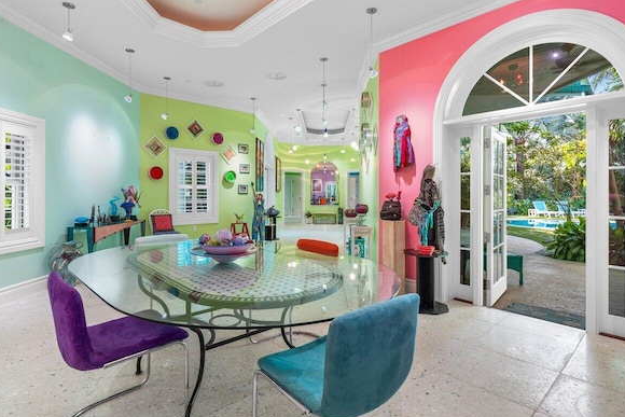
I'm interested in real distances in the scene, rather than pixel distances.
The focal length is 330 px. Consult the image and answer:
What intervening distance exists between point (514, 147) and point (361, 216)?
6.22 metres

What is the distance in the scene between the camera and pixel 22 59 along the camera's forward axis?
352 centimetres

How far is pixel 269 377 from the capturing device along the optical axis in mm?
1391

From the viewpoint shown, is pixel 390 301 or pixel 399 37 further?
pixel 399 37

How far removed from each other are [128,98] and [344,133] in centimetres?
708

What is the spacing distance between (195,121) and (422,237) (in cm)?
507

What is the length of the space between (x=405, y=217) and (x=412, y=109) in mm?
1274

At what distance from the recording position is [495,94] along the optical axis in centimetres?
335

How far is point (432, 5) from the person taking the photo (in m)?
3.37

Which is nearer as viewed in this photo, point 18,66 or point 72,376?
point 72,376

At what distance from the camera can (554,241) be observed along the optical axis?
21.8ft

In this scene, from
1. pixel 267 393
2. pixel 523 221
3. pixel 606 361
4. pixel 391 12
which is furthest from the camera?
pixel 523 221

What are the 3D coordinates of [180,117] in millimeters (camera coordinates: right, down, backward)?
(-2594, -1778, -6304)

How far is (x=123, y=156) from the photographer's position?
539cm

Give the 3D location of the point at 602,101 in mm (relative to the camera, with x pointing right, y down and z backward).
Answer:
(2389, -881, -2741)

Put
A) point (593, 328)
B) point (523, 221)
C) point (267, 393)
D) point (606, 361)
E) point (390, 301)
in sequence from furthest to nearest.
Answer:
point (523, 221), point (593, 328), point (606, 361), point (267, 393), point (390, 301)

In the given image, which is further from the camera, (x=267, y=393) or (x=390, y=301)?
(x=267, y=393)

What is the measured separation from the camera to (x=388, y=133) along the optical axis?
13.7ft

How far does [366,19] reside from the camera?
3.61m

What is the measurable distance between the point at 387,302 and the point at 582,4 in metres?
3.25

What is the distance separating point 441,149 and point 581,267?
13.2 ft

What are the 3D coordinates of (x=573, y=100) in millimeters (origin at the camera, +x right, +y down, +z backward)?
(2240, -927, -2850)

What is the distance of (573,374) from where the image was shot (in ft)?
7.39
